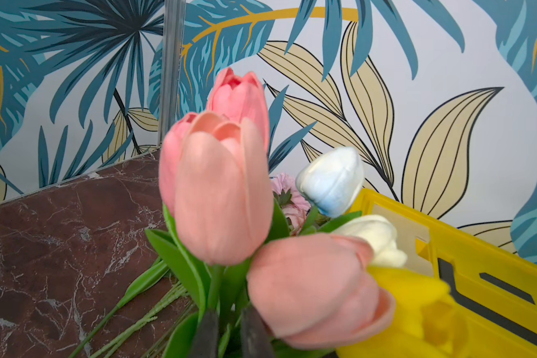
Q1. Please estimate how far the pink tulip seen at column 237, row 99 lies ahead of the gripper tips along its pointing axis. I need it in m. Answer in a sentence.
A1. Measured along the approach axis, the fingertips are short of the pink tulip seen at column 237, row 99 by 0.064 meters.

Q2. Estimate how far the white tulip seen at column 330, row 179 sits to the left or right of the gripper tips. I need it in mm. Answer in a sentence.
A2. To line the gripper up with the white tulip seen at column 330, row 179, it needs to move 57 millimeters to the right.

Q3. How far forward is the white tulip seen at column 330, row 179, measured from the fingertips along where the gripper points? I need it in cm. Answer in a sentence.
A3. The axial distance from the jaws to the white tulip seen at column 330, row 179 is 7.8 centimeters.

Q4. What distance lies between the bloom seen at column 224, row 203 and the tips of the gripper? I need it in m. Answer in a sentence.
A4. The separation between the fingertips and the bloom seen at column 224, row 203 measures 0.043 meters.

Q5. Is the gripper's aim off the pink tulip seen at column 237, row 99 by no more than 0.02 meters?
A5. no

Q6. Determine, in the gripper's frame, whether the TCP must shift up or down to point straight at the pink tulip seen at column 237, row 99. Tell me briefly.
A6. Shift up.

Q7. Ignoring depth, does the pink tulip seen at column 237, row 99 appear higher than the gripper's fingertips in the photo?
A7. Yes.

